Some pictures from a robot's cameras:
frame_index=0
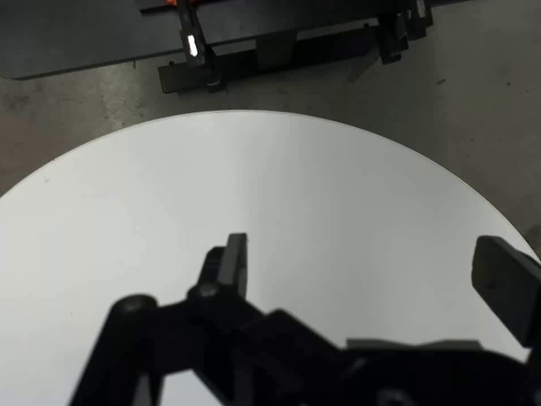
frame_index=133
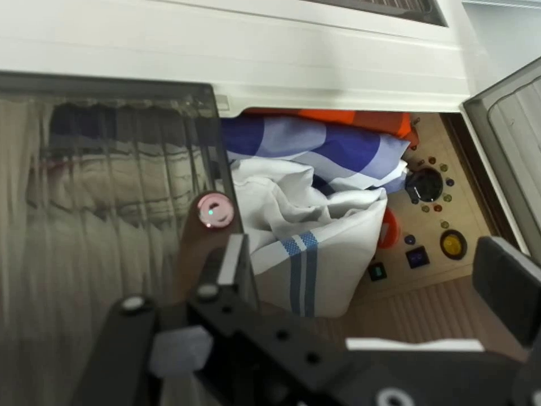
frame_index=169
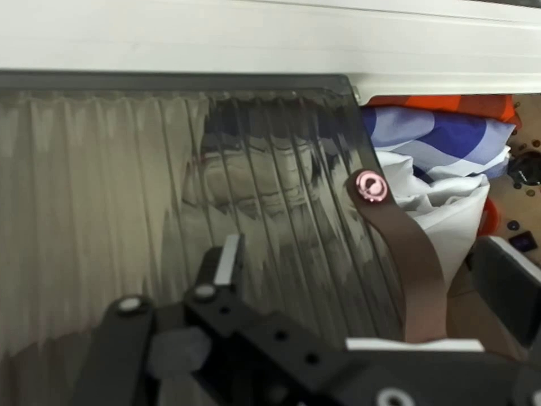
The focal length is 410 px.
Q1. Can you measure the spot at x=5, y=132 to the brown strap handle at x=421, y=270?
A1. About 16.7 cm.

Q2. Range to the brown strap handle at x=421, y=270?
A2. About 16.7 cm.

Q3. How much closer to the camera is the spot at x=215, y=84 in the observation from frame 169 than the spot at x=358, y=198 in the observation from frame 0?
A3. 14.5 cm.

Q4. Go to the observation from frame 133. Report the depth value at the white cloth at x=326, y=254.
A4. About 34.2 cm.

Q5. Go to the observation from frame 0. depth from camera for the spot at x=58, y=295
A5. About 33.3 cm.

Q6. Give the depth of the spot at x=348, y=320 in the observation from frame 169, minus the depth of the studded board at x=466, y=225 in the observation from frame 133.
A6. -13.4 cm.

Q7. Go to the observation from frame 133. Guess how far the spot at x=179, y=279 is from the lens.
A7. About 16.2 cm.

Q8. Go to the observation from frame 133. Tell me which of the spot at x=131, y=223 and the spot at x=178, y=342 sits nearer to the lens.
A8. The spot at x=178, y=342.

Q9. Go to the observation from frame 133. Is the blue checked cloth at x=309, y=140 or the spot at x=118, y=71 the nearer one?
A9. The spot at x=118, y=71.

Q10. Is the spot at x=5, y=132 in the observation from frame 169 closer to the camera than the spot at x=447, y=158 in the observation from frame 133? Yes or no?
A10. Yes.

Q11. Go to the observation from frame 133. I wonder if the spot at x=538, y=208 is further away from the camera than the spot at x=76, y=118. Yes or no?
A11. Yes.

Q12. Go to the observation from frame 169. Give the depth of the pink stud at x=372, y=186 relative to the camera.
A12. About 17.8 cm.

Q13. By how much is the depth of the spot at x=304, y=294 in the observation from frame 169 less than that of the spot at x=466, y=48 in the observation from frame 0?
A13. 94.2 cm.

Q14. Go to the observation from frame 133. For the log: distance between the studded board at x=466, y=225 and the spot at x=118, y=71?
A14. About 24.8 cm.

